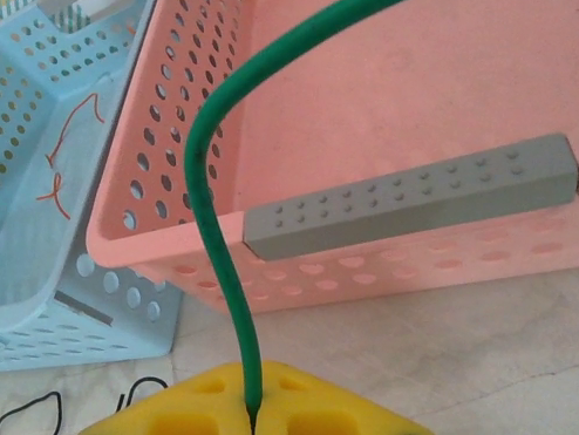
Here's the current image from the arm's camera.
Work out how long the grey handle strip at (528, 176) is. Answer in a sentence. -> Measured end to end, the grey handle strip at (528, 176) is approximately 3 inches.
